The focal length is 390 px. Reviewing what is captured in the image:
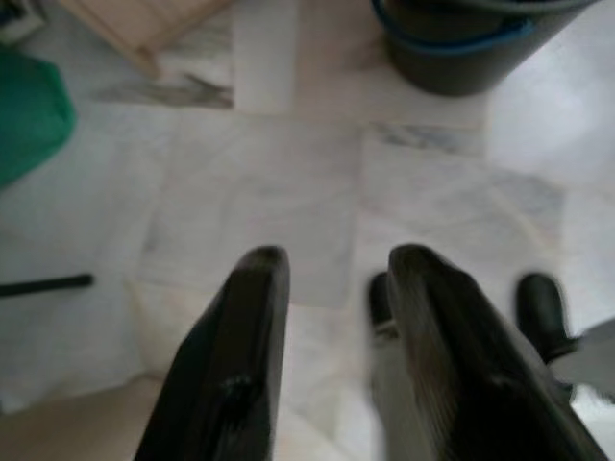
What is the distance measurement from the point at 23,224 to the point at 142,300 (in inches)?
14.09

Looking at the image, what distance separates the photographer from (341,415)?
62.6cm

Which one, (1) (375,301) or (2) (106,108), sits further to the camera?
(2) (106,108)

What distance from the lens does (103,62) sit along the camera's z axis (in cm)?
80.2

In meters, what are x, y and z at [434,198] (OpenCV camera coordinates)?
(0.201, -0.050, 0.638)

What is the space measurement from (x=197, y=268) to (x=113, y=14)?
0.41 m

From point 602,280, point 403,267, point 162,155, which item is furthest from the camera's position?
point 162,155

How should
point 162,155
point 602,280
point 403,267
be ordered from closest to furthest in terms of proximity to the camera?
point 403,267 → point 602,280 → point 162,155

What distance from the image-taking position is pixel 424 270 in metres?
0.08

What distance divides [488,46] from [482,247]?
32.7 cm

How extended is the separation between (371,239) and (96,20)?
51.4 cm

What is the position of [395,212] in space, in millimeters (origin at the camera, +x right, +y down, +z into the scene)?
(137, -26, 644)

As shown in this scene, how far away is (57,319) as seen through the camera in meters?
0.81

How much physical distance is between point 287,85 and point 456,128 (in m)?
0.30

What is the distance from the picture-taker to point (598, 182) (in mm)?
611

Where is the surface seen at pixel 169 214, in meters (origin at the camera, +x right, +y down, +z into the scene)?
(-0.268, -0.025, 0.719)

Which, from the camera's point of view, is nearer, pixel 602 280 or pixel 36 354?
pixel 602 280

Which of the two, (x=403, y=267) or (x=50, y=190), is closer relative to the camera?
(x=403, y=267)

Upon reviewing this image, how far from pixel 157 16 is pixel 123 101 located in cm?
25.0

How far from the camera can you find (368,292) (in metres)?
0.64

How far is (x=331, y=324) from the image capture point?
638 mm

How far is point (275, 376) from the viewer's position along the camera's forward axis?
0.07 m

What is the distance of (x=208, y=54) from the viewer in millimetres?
716
